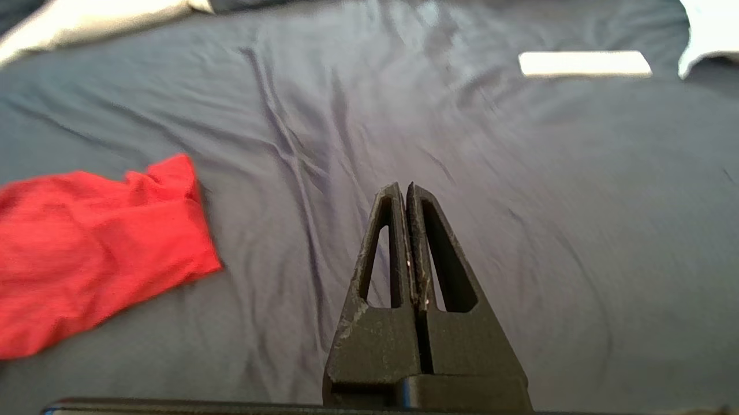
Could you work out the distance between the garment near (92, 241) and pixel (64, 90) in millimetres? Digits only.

503

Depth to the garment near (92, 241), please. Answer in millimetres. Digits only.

345

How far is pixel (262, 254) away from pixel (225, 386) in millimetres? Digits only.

117

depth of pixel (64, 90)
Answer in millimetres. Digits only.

670

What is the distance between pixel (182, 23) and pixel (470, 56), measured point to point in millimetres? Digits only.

704

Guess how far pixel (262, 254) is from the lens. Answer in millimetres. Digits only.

361

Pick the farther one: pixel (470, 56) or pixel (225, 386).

pixel (470, 56)

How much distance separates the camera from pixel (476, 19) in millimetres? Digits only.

795

